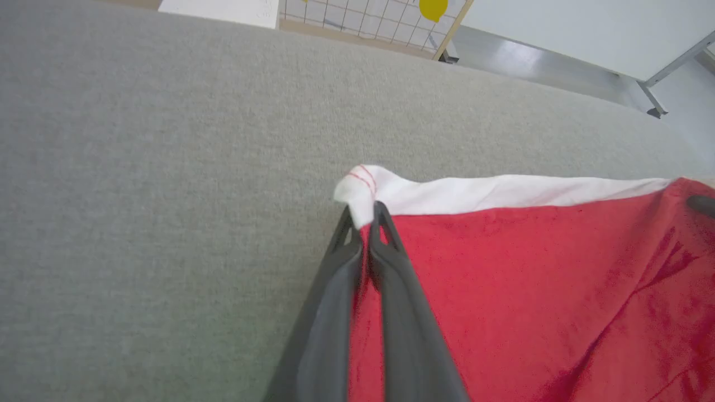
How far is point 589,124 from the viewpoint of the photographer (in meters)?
0.32

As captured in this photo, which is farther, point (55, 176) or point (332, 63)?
point (332, 63)

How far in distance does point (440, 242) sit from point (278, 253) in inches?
3.78

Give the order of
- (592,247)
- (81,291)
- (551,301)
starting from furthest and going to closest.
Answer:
(592,247) → (551,301) → (81,291)

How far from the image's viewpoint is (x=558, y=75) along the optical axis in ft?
3.73

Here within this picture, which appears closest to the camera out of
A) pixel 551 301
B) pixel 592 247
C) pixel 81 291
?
pixel 81 291

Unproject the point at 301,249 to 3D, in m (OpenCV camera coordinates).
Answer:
(-0.031, 0.033, 0.151)

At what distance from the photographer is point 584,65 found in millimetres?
1154

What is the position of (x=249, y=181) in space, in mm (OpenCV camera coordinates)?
(-63, -5, 160)

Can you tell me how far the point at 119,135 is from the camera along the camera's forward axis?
5.99 inches

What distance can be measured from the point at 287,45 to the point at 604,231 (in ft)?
0.99

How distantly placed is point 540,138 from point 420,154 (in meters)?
0.15

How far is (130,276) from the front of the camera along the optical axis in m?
0.12

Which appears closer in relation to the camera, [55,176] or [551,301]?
[55,176]

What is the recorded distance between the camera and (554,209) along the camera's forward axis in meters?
0.21

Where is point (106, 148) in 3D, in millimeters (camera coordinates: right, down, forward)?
(-140, -23, 147)

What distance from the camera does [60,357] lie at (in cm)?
10.5

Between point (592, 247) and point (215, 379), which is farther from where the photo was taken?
point (592, 247)

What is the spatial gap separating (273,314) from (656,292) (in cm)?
27.5

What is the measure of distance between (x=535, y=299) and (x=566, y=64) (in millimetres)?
1384

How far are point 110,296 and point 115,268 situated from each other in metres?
0.01

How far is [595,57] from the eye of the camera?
106.5 centimetres

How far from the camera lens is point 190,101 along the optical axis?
17.6 cm
